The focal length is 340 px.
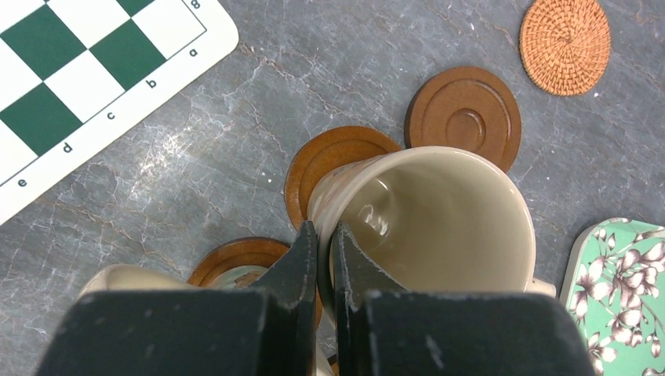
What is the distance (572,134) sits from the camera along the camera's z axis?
0.329m

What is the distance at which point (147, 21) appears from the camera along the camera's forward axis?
0.794ft

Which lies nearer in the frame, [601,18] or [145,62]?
[145,62]

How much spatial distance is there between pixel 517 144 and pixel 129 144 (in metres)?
0.321

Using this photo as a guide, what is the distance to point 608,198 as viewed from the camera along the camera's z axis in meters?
0.344

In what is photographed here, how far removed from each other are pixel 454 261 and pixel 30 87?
0.296 meters

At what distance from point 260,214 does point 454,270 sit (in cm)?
15.4

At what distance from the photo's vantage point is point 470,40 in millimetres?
298

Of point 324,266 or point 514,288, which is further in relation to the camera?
point 514,288

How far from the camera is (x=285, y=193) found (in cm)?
26.7

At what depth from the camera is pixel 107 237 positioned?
24.8 centimetres

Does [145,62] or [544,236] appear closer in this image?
[145,62]

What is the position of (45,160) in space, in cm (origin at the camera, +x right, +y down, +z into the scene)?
(-20.0, -2.0, 23.5)

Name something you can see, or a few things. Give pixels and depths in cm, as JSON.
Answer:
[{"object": "cream cup", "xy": [439, 212], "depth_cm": 19.0}, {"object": "rattan coaster", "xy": [565, 35], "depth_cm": 31.1}, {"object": "bare brown coaster", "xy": [465, 117], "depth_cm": 29.5}]

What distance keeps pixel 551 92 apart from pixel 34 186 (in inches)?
16.99

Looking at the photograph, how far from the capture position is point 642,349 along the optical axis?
364 mm

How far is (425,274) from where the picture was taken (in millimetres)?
193

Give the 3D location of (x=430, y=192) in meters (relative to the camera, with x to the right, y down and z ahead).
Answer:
(0.056, 0.002, 0.189)
